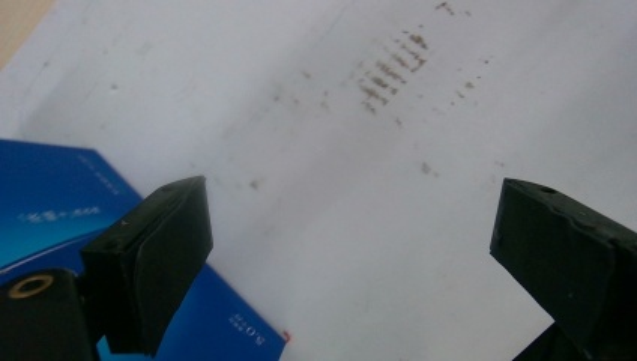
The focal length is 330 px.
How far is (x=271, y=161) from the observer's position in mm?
279

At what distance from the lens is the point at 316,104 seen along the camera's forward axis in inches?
10.76

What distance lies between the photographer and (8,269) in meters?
0.161

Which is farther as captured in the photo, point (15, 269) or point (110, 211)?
point (110, 211)

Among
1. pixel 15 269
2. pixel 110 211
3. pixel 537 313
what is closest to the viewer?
pixel 15 269

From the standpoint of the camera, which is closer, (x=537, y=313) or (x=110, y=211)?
(x=110, y=211)

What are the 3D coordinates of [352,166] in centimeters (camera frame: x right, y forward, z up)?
(2.8, 27.2, 1.2)

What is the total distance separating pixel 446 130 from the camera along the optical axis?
10.40 inches

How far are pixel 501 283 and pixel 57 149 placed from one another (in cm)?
37.0

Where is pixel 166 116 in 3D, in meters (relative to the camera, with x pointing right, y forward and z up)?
(-0.135, 0.286, 0.057)

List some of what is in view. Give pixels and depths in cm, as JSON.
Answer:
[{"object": "box", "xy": [68, 203], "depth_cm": 21.8}]

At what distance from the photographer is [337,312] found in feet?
0.915

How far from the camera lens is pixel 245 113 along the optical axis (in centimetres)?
27.9

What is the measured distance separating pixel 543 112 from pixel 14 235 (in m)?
0.362

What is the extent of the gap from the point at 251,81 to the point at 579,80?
262 mm

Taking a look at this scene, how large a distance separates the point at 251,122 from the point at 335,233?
0.389 feet

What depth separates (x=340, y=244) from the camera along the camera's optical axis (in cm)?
27.6

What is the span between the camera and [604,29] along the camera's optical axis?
25.0 centimetres
